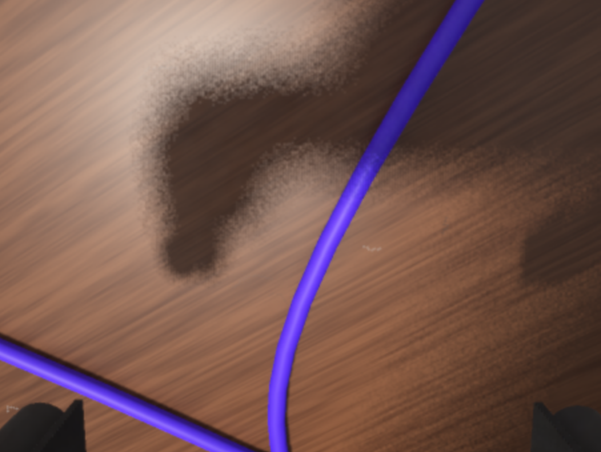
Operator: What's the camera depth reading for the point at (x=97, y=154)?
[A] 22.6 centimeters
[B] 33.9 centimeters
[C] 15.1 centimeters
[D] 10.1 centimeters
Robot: [C] 15.1 centimeters
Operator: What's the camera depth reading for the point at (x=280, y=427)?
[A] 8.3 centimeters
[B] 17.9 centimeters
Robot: [B] 17.9 centimeters
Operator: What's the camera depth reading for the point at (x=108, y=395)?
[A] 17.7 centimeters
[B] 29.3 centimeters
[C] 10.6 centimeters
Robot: [A] 17.7 centimeters
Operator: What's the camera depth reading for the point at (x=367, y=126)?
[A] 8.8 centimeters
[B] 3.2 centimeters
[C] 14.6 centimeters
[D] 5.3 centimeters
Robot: [C] 14.6 centimeters
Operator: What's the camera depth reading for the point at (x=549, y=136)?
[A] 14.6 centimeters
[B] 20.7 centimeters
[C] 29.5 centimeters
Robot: [A] 14.6 centimeters
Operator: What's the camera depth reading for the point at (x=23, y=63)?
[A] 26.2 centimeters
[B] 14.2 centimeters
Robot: [B] 14.2 centimeters
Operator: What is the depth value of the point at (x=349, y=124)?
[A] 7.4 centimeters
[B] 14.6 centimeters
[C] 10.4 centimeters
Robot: [B] 14.6 centimeters
